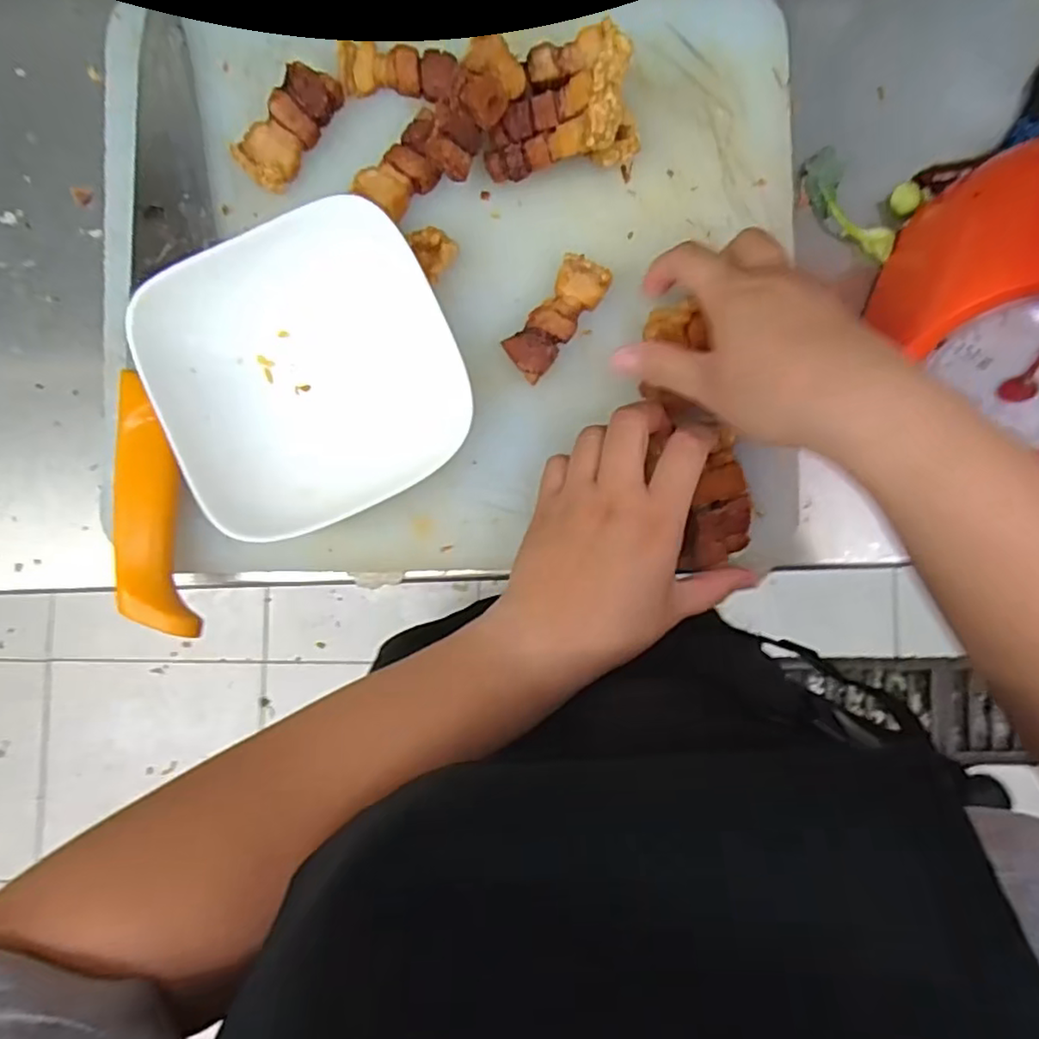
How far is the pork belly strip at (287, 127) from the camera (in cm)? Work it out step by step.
Opposite edges: (327, 73), (253, 181)
Actual size ≈ 7.2 cm
Size in the image = √((327 − 253)² + (181 − 73)²) = 131 px
Focal length ≈ 640 px
Depth = focal length × actual size ÷ size in the image = 640 × 7.2 ÷ 131 = 35.2 cm
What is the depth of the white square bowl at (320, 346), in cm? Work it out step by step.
Opposite edges: (165, 435), (442, 309)
Actual size ≈ 16.0 cm
Size in the image = √((442 − 165)² + (435 − 309)²) = 304 px
Depth = focal length × actual size ÷ size in the image = 640 × 16.0 ÷ 304 = 33.7 cm
